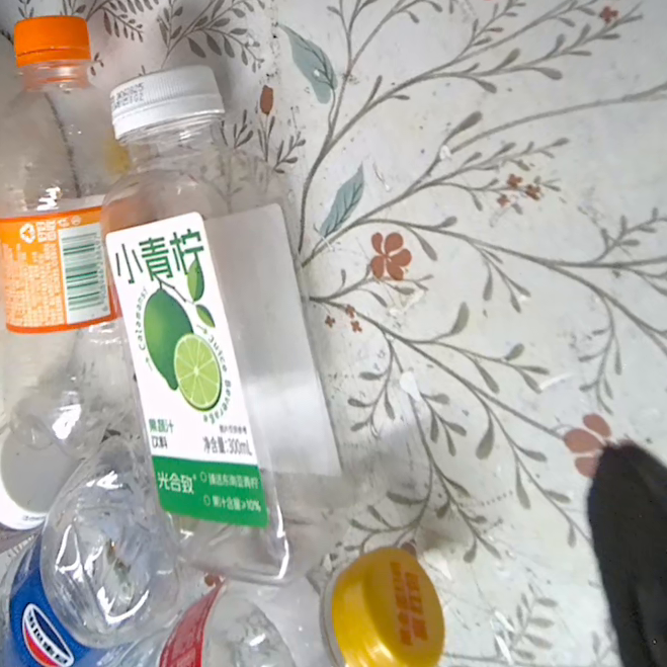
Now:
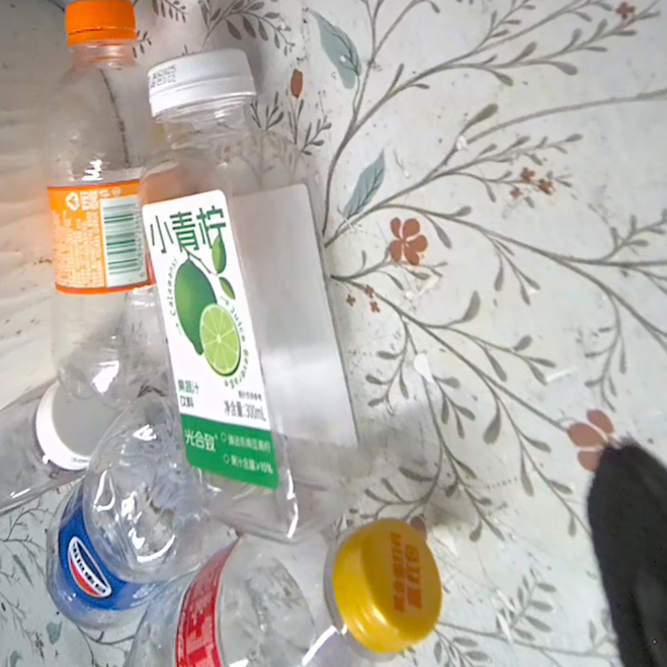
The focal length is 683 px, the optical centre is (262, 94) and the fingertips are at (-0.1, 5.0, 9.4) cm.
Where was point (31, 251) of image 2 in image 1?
out of view
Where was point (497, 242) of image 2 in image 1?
[485, 251]
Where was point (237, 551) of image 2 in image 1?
[219, 599]
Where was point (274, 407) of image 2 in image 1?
[259, 439]
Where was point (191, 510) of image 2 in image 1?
[162, 561]
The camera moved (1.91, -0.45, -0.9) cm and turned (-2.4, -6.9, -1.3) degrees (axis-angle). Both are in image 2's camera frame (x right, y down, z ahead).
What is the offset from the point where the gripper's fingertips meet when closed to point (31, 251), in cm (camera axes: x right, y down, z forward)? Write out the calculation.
In image 1: out of view, so can't triangulate
Depth by eye ≈ 30.7 cm
Right of the camera ≈ -10.4 cm
Down from the camera ≈ 6.6 cm
From the fingertips = (right, down, depth) − fingertips = (-10.4, 6.6, 30.7) − (-0.1, 5.0, 9.4) = (-10.3, 1.6, 21.3) cm
Between the fingers? no
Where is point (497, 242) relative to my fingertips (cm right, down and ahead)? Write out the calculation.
In image 1: (485, 251)
Lens distortion: small
With the camera's turn undone = (485, 251) rotated by (2.4, 6.9, 1.3) degrees = (574, 234)
Parallax in x = 574 − 497 = 77 px
Pixels from centre = 574 − 262 = 312 px
Depth = (focal length × move right − pixels from centre × move ahead) / parallax = (683 × 1.91 − 312 × (-0.9)) / 77 = (1304.53 − (-280.8)) / 77 = 1585.33 / 77 = 20.6 cm
Right of the camera ≈ 7.1 cm
Down from the camera ≈ 4.2 cm
From the fingertips = (right, down, depth) − fingertips = (7.1, 4.2, 20.6) − (-0.1, 5.0, 9.4) = (7.2, -0.8, 11.2) cm
Between the fingers? no
